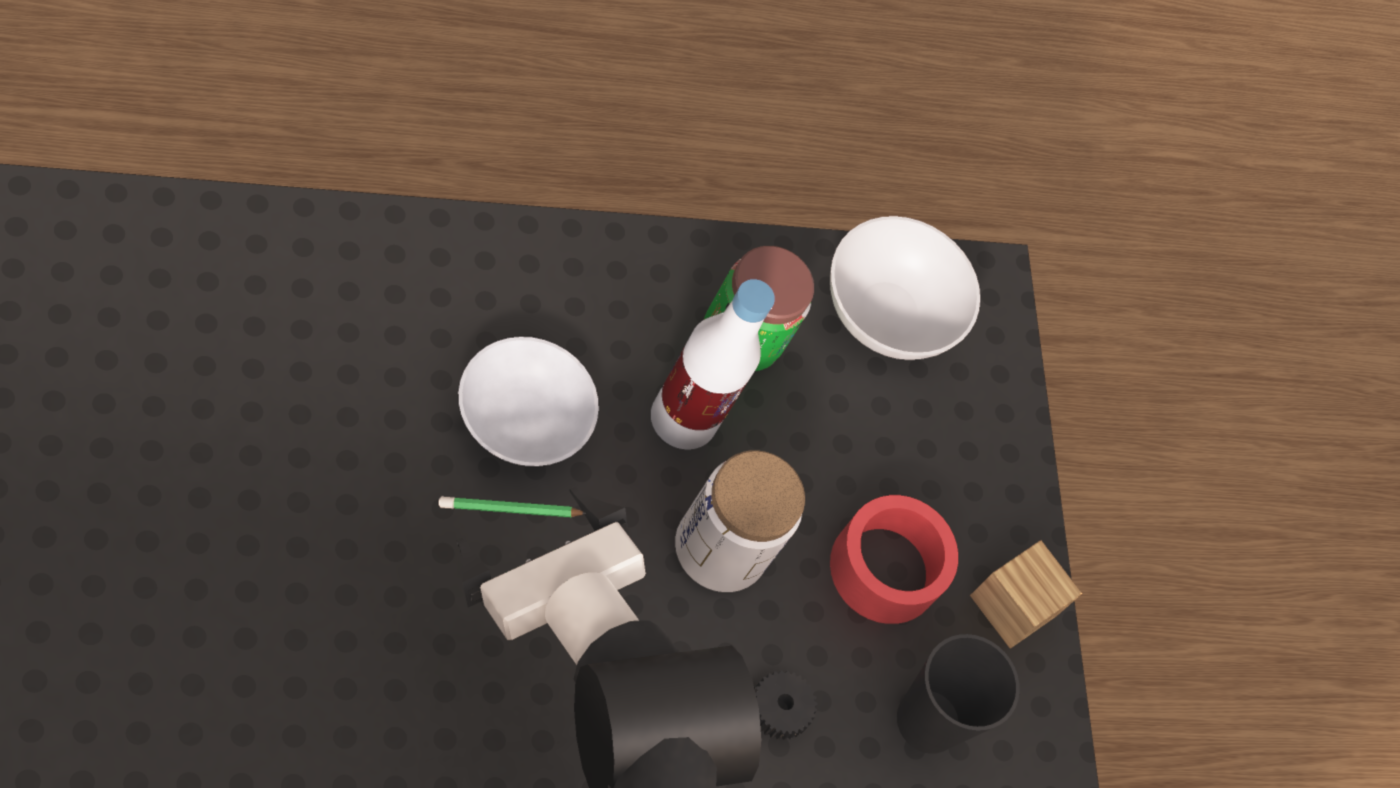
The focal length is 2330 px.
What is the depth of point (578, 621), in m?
1.707
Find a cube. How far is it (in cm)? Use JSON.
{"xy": [1025, 594], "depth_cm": 197.4}
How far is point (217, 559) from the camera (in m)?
1.867
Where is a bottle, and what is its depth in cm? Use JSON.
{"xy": [712, 370], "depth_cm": 189.0}
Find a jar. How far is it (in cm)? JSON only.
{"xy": [740, 521], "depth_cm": 185.8}
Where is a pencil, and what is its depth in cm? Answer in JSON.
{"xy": [509, 507], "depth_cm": 182.4}
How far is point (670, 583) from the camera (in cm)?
195.8
